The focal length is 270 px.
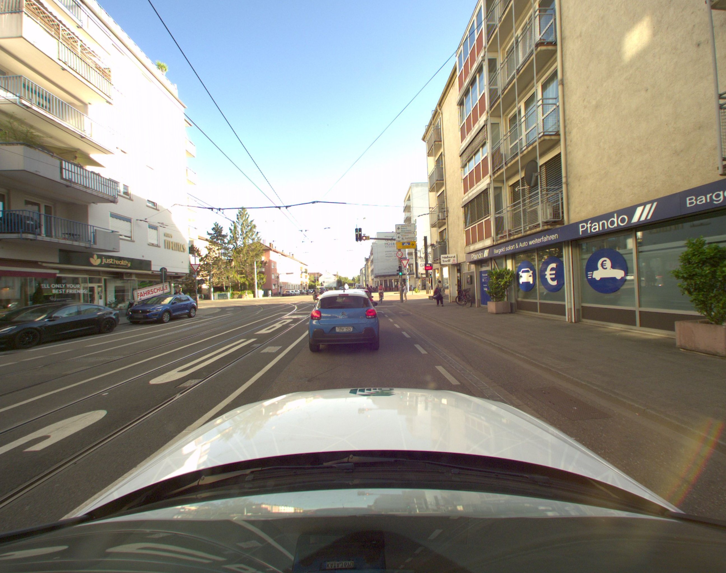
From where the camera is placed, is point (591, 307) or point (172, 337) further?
point (172, 337)

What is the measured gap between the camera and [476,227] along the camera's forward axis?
43.3 feet

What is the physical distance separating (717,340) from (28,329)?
1762cm

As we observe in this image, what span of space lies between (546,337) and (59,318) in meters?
16.1

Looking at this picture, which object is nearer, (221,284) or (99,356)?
(99,356)

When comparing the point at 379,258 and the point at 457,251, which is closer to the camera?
the point at 457,251

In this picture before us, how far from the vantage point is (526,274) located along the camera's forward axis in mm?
10613

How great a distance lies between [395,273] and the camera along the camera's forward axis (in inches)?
2926

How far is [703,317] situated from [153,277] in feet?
95.0

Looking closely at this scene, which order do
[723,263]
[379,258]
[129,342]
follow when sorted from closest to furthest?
[723,263]
[129,342]
[379,258]

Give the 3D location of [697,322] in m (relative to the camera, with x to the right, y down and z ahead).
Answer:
(5.52, 0.63, 4.56)

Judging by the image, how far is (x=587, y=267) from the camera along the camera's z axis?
25.6ft

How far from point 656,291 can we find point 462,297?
33.0ft

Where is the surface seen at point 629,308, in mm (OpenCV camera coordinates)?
(6391, 563, 6642)

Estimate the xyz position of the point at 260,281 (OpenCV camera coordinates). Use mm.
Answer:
(-27162, -748, 68285)

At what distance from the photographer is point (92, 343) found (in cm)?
938

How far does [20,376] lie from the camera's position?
17.5 feet

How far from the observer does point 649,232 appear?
7698mm

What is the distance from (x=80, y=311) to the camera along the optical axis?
1110 cm

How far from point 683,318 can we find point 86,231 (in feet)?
80.7

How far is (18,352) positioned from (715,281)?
17611 millimetres

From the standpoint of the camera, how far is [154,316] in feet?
48.1

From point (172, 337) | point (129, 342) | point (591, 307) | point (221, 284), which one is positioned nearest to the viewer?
point (591, 307)
